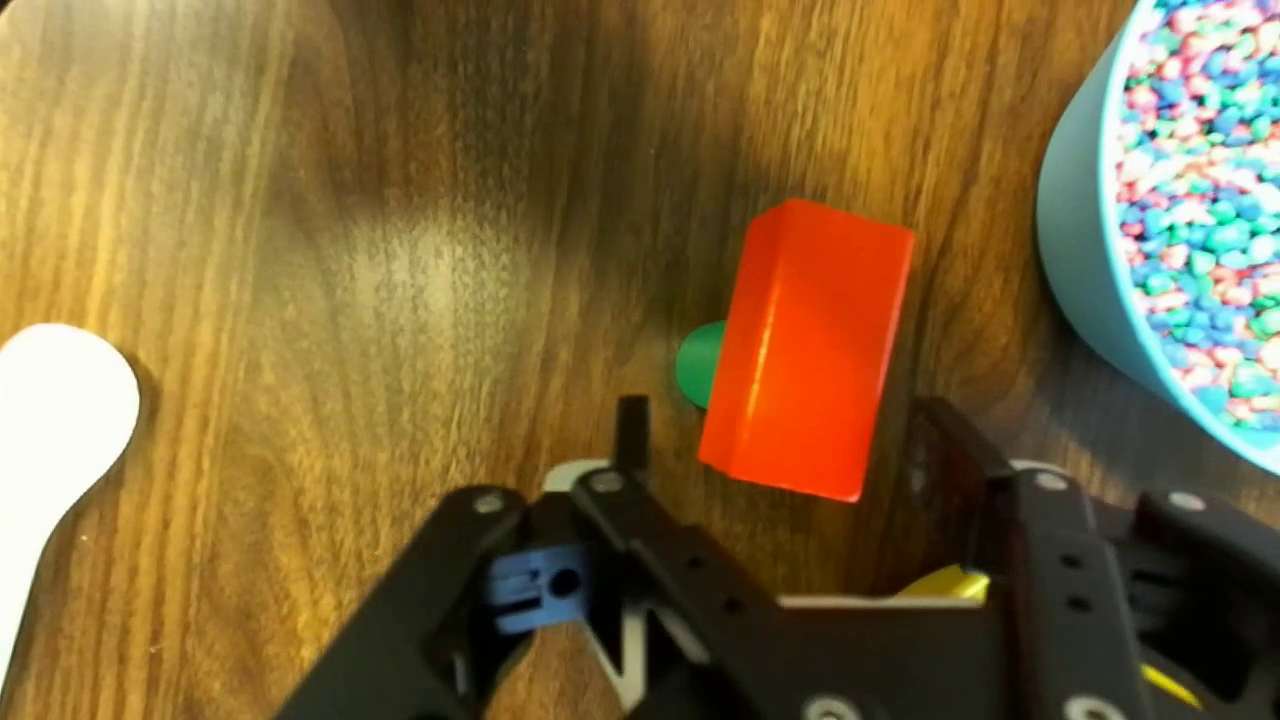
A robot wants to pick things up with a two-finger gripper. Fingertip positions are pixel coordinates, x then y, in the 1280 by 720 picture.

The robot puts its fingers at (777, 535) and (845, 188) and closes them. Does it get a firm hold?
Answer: Yes

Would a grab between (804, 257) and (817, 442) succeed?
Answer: No

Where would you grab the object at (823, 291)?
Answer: [[735, 506], [807, 198]]

